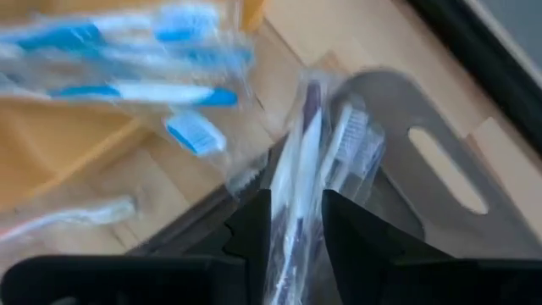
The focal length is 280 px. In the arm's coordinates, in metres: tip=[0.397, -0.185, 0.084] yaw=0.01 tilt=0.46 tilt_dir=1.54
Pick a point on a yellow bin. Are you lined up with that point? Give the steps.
Yellow bin: at (63, 141)
Where the gripper would land: (293, 197)
Error right in the picture ≈ -0.161 m
Error up in the picture ≈ 0.036 m
Picture right, in the arm's axes = (cos(yaw), sin(yaw)) = (cos(0.01), sin(0.01)) = (1.000, 0.010)
Picture up, in the arm's axes = (-sin(yaw), cos(yaw)) = (-0.010, 1.000)
Move = error right × picture right + error up × picture up = -0.161 × (1.000, 0.010) + 0.036 × (-0.010, 1.000) = (-0.161, 0.034) m
Goal = tip + move = (0.397, -0.185) + (-0.161, 0.034) = (0.236, -0.151) m
Distance to move = √((-0.161)² + 0.034²) = 0.165 m
Lined up (within 0.02 m)? 0.165 ≥ 0.02, so no
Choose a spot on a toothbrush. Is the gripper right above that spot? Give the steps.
Toothbrush: at (147, 92)
Where the gripper would land: (293, 197)
Error right in the picture ≈ -0.070 m
Error up in the picture ≈ 0.051 m
Picture right, in the arm's axes = (cos(yaw), sin(yaw)) = (cos(0.01), sin(0.01)) = (1.000, 0.010)
Picture up, in the arm's axes = (-sin(yaw), cos(yaw)) = (-0.010, 1.000)
Move = error right × picture right + error up × picture up = -0.070 × (1.000, 0.010) + 0.051 × (-0.010, 1.000) = (-0.071, 0.050) m
Goal = tip + move = (0.397, -0.185) + (-0.071, 0.050) = (0.326, -0.135) m
Distance to move = √((-0.071)² + 0.050²) = 0.087 m
Lined up (within 0.02 m)? 0.087 ≥ 0.02, so no
